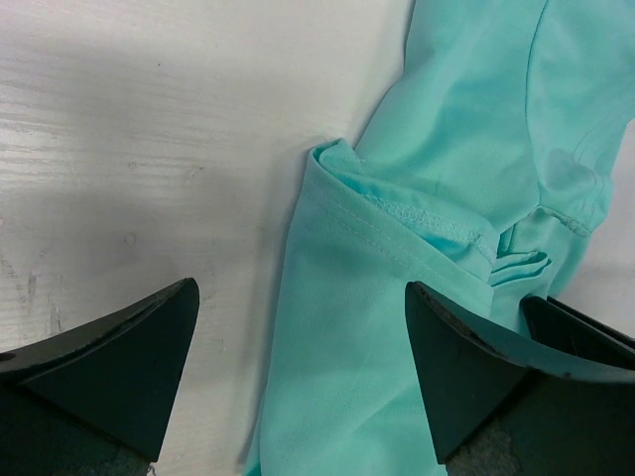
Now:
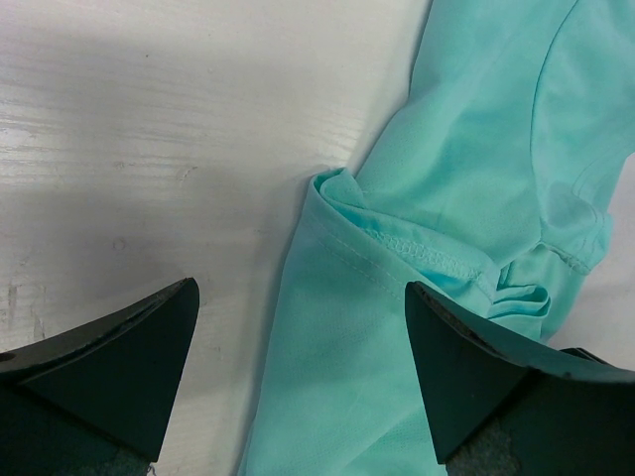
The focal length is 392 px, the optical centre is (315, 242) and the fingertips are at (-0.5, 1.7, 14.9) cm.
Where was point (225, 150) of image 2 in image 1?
[230, 151]
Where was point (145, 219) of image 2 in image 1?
[155, 216]
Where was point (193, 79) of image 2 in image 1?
[202, 86]
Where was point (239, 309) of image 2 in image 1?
[243, 302]
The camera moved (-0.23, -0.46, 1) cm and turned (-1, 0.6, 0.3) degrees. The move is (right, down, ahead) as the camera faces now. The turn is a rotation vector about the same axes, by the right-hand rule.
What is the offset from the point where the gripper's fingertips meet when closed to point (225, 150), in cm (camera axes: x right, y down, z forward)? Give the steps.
In image 1: (230, 151)
Lens distortion: small
Corrected for the turn = (230, 151) rotated by (1, -0.6, -0.3) degrees = (225, 144)
Disparity in y = 144 - 150 = -6 px, too small to triangulate
Depth: about 15.6 cm
Right of the camera = (x - centre x) * depth / focal length = (225 - 315) * 15.6 / 392 = -3.6 cm
Down from the camera = (y - centre y) * depth / focal length = (150 - 242) * 15.6 / 392 = -3.7 cm
Offset = (right, down, depth) - fingertips = (-3.6, -3.7, 15.6) - (-0.5, 1.7, 14.9) = (-3.1, -5.4, 0.7) cm
Between the fingers? no
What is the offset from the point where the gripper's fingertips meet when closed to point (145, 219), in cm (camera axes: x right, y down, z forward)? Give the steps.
In image 1: (155, 216)
Lens distortion: small
Corrected for the turn = (155, 216) rotated by (1, -0.6, -0.3) degrees = (150, 210)
Disparity in y = 210 - 219 = -9 px, too small to triangulate
Depth: about 14.9 cm
Right of the camera = (x - centre x) * depth / focal length = (145 - 315) * 14.9 / 392 = -6.5 cm
Down from the camera = (y - centre y) * depth / focal length = (219 - 242) * 14.9 / 392 = -0.9 cm
Offset = (right, down, depth) - fingertips = (-6.5, -0.9, 14.9) - (-0.5, 1.7, 14.9) = (-6.0, -2.6, 0.0) cm
Between the fingers? no
